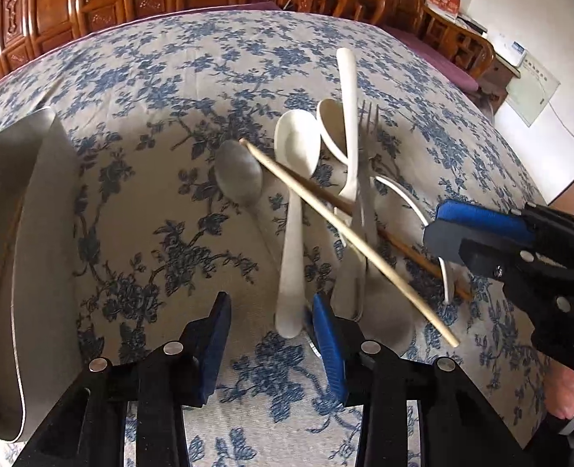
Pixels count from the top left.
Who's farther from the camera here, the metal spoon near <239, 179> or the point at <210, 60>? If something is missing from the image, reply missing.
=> point at <210, 60>
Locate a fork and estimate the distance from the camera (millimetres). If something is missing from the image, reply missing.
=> <363, 167>, 171 millimetres
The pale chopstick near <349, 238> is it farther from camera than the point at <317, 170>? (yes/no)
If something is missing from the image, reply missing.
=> no
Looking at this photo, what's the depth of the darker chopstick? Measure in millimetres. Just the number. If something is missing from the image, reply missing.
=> 158
